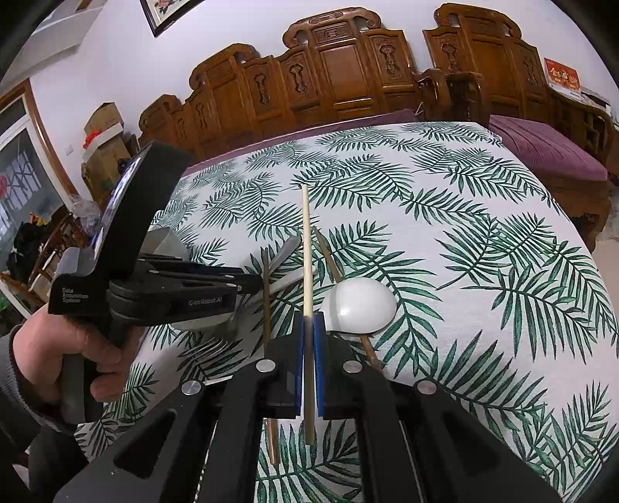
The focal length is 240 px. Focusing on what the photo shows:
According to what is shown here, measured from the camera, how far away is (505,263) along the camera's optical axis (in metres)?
0.16

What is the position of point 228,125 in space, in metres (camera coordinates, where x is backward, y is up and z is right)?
(-1.253, 0.842, -0.493)

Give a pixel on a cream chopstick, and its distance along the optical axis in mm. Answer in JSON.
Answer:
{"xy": [308, 263], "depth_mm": 150}

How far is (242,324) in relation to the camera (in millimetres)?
214

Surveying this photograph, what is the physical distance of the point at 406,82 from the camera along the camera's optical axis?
83.4 cm

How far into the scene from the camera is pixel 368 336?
0.554 feet

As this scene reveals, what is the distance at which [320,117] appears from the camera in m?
1.08

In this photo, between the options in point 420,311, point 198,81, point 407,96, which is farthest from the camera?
point 198,81

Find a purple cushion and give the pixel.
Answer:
(542, 147)

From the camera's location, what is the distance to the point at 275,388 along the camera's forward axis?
0.236ft

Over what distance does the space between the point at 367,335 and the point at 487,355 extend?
94mm

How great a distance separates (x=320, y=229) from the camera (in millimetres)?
277

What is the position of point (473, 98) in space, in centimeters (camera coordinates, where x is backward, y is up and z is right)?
(-47.8, 51.1, 52.1)

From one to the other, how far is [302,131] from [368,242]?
1.05 metres

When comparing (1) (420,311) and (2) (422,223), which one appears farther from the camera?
(2) (422,223)

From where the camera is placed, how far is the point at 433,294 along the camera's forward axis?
0.571ft

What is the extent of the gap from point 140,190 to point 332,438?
0.19 meters

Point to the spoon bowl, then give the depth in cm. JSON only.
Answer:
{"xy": [360, 306], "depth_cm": 16.8}

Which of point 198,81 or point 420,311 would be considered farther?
point 198,81

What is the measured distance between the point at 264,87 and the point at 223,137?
428 mm
